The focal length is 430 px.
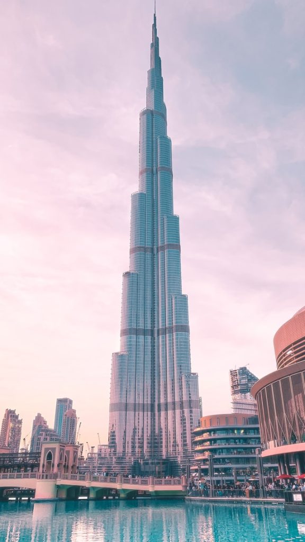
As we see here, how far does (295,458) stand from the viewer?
252 feet

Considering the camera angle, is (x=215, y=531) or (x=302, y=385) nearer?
(x=215, y=531)

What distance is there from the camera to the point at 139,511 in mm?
72000

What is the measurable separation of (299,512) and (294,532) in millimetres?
12771

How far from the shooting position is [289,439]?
2982 inches

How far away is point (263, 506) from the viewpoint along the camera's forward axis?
206 ft

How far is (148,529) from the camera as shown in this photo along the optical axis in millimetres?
47406

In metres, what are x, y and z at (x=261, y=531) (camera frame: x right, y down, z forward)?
(9.97, 23.89, 39.72)

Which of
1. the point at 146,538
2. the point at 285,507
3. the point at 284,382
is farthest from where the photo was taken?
the point at 284,382

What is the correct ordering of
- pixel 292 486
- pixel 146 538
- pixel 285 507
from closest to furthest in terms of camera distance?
pixel 146 538 → pixel 285 507 → pixel 292 486

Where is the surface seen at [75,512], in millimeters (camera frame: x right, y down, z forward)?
(-12230, 38636, 69312)

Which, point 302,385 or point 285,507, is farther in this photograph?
point 302,385

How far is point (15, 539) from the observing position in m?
41.3

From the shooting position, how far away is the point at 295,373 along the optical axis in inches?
2985

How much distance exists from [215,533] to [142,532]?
827 centimetres

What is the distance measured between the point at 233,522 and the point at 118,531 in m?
12.9

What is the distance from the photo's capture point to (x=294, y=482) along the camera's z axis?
74938mm

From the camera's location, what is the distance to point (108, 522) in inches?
2167

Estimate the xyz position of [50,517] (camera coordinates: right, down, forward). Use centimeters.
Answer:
(-1430, 3466, 6084)

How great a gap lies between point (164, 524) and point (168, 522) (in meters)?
2.28

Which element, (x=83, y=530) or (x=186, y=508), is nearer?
(x=83, y=530)

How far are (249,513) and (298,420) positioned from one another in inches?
854

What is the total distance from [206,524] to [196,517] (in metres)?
9.46
